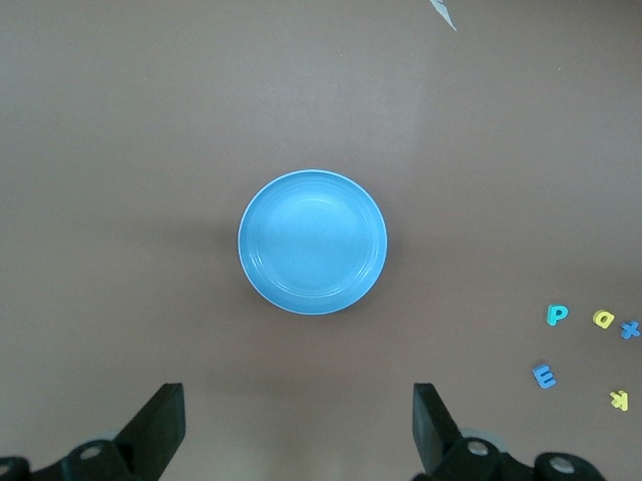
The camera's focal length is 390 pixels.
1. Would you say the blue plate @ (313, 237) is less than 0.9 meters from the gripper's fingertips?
yes
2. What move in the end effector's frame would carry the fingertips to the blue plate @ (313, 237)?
0.005 meters left, 0.039 meters up, 0.374 meters forward
